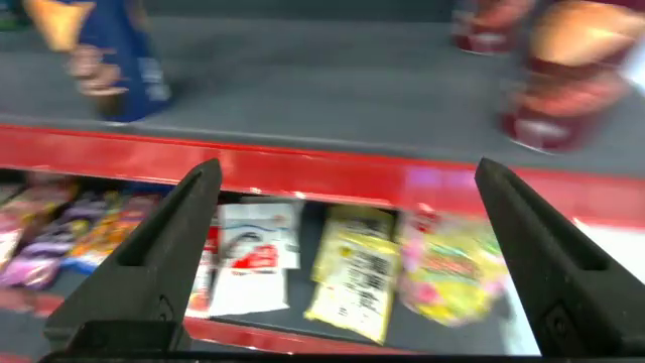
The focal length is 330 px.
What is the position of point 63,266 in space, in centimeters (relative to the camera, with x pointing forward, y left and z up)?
(66.7, 52.0, -16.8)

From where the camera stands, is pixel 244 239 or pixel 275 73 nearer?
pixel 275 73

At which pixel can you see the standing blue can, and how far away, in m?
(116, 61), 0.244 m

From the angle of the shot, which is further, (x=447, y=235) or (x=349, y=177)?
(x=447, y=235)

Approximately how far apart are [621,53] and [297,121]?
210 millimetres

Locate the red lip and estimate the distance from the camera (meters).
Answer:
[334,166], 0.249 meters

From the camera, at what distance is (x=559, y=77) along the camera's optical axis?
0.680 ft

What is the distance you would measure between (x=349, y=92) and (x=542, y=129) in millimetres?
161

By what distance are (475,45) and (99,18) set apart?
1.152 ft

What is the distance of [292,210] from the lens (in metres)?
0.691

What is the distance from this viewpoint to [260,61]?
1.230ft

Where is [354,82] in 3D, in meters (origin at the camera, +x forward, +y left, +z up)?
(0.331, -0.032, 0.101)

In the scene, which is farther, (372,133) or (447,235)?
(447,235)

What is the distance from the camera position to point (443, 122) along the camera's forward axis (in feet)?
0.894

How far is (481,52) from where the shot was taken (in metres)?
0.367

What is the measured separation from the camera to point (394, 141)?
0.253 metres

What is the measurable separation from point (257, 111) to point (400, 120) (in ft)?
0.407

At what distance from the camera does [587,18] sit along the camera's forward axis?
18.2cm

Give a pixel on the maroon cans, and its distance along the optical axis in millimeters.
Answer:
(558, 86), 210 millimeters

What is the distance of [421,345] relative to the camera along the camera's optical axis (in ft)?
1.817
